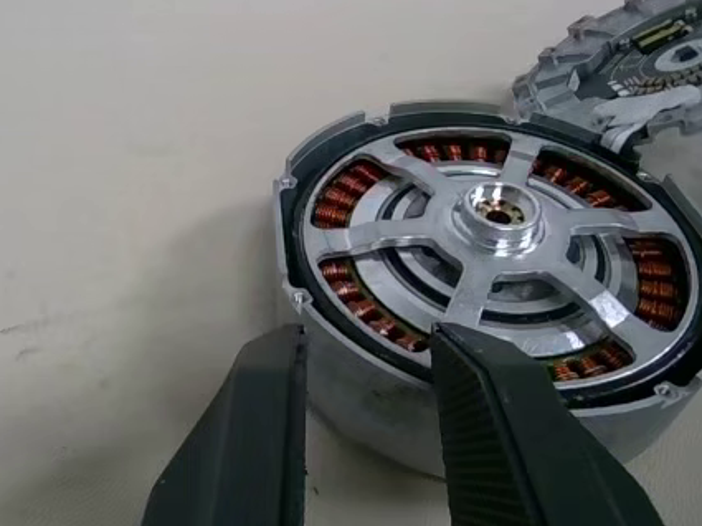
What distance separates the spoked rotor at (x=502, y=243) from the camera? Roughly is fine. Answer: 12 cm.
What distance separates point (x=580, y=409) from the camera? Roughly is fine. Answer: 11 cm.
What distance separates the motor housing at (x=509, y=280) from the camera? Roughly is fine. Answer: 12 cm.
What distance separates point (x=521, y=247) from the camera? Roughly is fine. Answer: 12 cm.
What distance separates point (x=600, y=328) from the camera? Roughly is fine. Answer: 12 cm.
